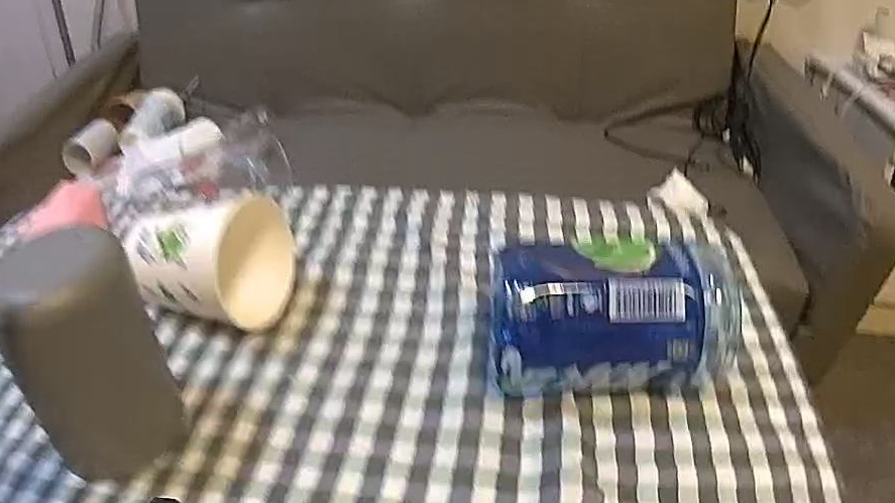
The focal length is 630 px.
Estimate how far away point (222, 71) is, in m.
1.113
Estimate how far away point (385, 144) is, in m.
0.991
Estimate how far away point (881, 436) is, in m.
0.835
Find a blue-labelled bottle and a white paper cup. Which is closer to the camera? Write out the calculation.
Blue-labelled bottle: pixel (586, 315), depth ~ 25.3 cm
White paper cup: pixel (205, 260), depth ~ 30.0 cm
Depths: 25.3 < 30.0
Closer: blue-labelled bottle
